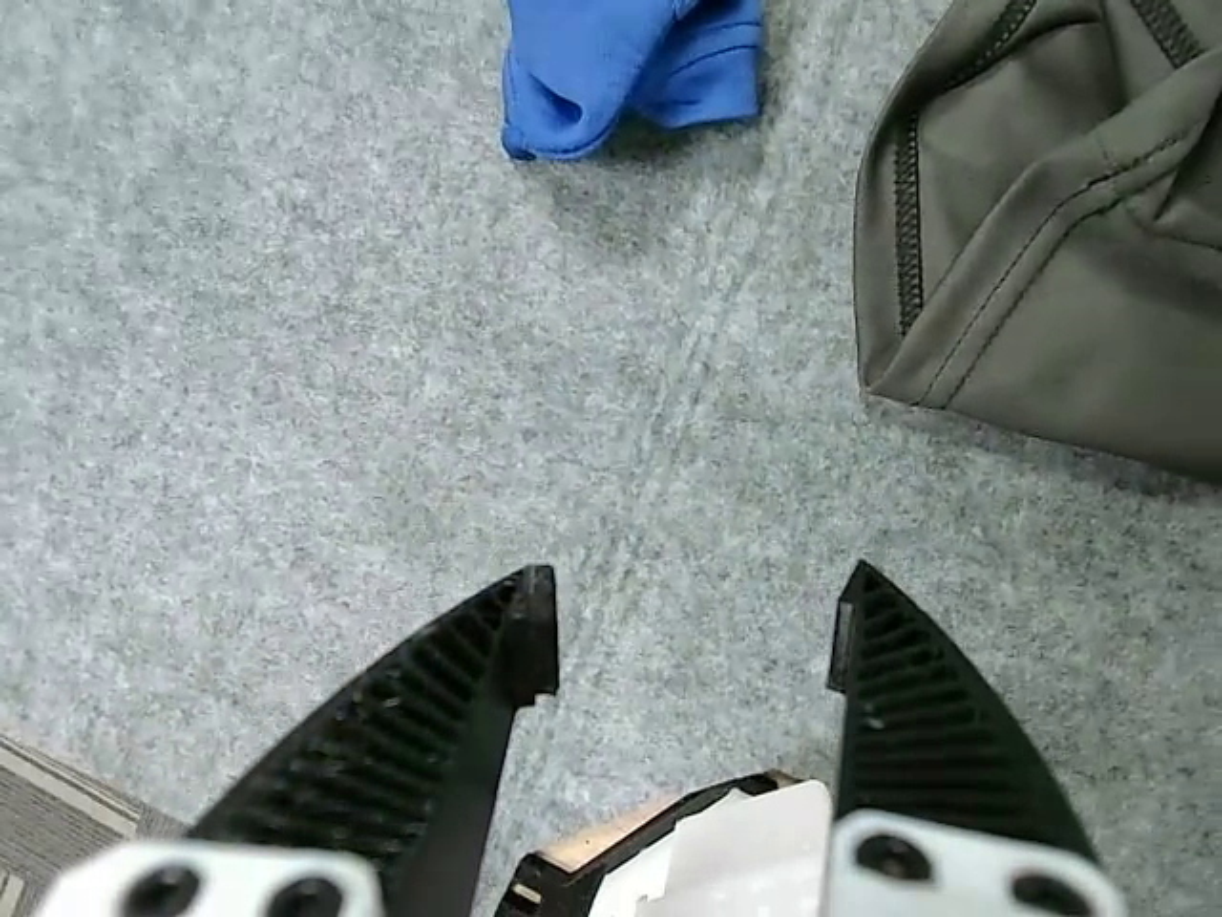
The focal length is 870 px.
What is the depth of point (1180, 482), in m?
0.226
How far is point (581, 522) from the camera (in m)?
0.265
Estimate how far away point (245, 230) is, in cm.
28.6
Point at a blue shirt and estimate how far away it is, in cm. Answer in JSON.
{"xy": [631, 65], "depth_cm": 22.1}
